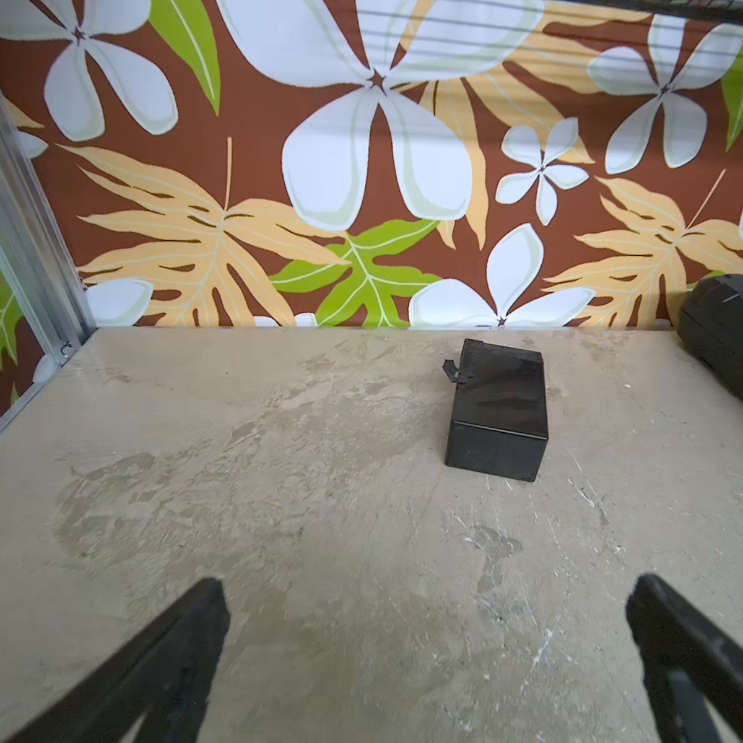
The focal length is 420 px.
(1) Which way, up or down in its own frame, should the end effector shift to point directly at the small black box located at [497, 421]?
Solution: Down
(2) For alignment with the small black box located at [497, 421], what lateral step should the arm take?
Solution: Right by 4.5 centimetres
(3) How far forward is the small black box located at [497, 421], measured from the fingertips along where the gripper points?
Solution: 18.1 centimetres
